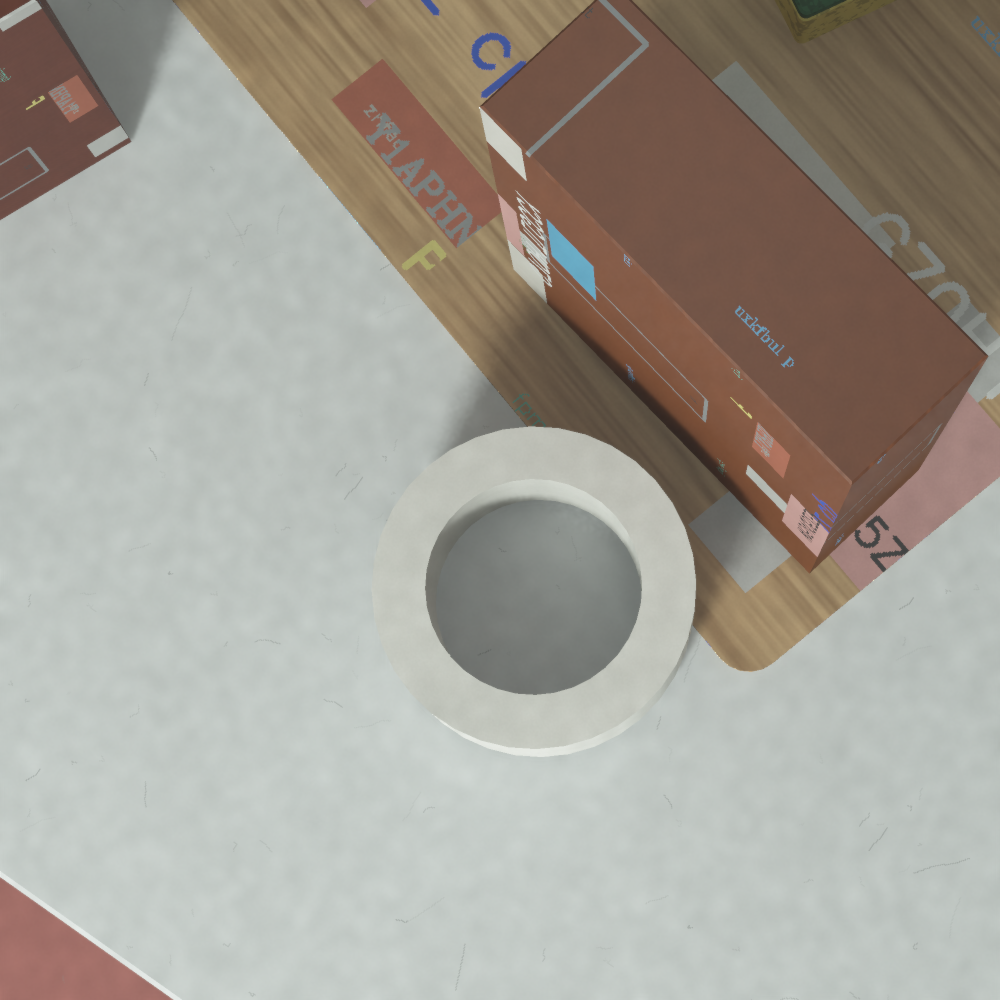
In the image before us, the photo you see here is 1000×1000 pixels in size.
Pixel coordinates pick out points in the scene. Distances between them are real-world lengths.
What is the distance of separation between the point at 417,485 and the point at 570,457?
5.5 cm

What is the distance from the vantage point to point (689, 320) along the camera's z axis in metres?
0.778

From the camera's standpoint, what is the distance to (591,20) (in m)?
0.793

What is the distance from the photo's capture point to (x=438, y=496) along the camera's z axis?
934 mm

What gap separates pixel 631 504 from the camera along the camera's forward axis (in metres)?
0.929

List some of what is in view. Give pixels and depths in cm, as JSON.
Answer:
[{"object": "box", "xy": [720, 279], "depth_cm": 77.9}]

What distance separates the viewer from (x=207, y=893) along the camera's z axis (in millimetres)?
967

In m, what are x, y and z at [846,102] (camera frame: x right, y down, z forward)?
(0.130, -0.149, 0.997)

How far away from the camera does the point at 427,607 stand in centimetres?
93.1

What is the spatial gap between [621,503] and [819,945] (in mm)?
176

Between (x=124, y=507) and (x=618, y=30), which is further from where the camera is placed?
(x=124, y=507)

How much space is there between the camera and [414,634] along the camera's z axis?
3.040 feet

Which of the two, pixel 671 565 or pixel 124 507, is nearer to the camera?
pixel 671 565

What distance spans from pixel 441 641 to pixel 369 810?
0.071 m

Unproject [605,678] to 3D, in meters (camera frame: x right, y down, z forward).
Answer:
(0.037, 0.062, 0.921)

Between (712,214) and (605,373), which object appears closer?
(712,214)

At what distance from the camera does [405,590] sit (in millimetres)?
929

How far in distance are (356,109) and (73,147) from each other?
108 mm
